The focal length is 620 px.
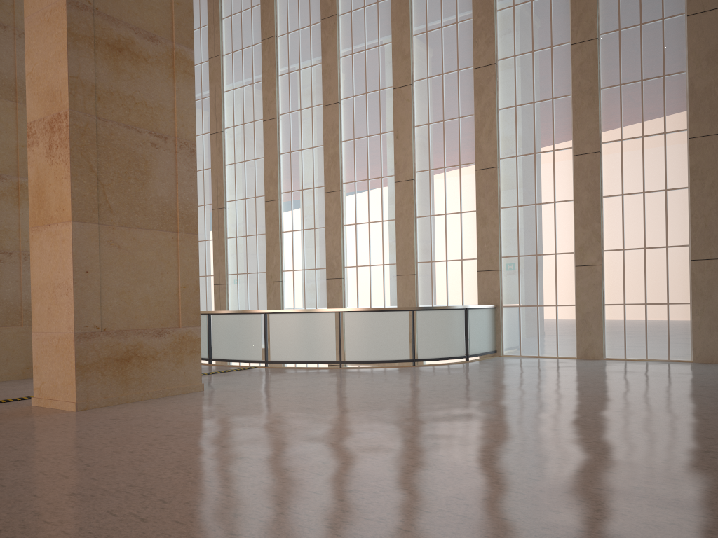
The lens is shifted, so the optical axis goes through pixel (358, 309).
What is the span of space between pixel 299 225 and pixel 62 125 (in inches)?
587

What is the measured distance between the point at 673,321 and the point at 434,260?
812 cm

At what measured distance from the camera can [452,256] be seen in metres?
22.2

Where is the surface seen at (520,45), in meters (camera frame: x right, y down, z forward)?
(5.38, -8.81, 20.66)

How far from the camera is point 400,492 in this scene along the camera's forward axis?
6140mm

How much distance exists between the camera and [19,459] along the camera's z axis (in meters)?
7.81

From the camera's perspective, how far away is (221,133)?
28.5 meters

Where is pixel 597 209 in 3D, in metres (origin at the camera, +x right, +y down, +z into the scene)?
(7.40, -3.10, 19.24)

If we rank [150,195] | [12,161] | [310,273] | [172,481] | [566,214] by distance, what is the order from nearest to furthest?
1. [172,481]
2. [150,195]
3. [12,161]
4. [566,214]
5. [310,273]

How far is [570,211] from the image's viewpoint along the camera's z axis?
19850 mm

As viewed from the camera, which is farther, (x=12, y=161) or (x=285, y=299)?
(x=285, y=299)

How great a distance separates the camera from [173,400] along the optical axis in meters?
12.6

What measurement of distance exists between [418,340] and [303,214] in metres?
9.86

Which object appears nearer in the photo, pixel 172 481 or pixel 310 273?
pixel 172 481

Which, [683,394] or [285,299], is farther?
[285,299]

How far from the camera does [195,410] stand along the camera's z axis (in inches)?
443

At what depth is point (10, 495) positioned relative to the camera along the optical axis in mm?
6299

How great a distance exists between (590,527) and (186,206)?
11.1 m

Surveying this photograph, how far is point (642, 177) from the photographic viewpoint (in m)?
18.6

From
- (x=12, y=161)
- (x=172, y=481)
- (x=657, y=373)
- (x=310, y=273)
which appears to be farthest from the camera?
(x=310, y=273)

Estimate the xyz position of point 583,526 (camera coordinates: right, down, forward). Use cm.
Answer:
(185, 179, 510)

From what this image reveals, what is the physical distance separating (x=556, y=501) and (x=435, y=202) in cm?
1773

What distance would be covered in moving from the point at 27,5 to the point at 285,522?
39.1ft
